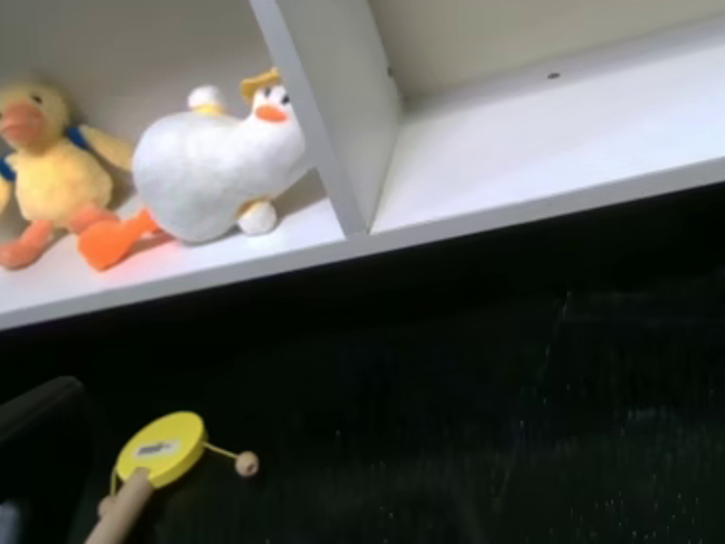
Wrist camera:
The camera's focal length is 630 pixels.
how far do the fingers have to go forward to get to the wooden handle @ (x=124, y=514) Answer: 126 mm along the approach axis.
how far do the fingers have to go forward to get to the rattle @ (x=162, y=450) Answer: 167 mm along the approach axis.
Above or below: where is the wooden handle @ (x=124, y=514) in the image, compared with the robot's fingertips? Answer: The wooden handle @ (x=124, y=514) appears below the robot's fingertips in the image.
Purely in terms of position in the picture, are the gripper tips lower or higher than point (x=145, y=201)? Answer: In the picture, the gripper tips appear lower than point (x=145, y=201).
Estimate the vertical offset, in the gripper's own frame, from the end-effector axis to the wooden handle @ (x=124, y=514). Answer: Shift 211 mm down.
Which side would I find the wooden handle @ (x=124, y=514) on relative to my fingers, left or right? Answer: Looks like left.
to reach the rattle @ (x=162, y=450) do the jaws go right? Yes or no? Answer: no
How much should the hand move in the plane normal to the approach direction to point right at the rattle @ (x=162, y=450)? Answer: You'd move 132 mm left and 213 mm down.
